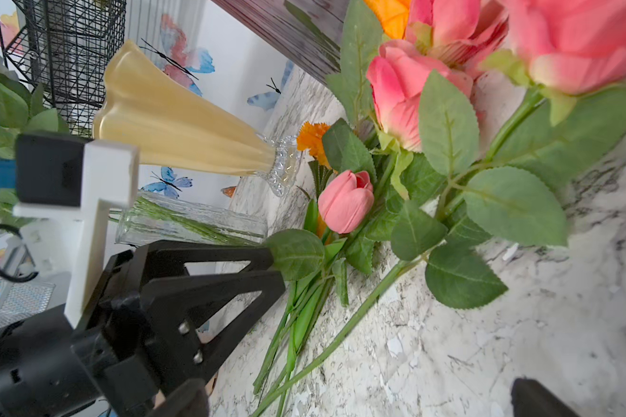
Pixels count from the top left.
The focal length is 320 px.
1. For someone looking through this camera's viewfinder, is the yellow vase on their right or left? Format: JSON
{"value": "left"}
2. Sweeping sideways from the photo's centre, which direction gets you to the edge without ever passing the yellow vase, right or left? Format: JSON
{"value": "right"}
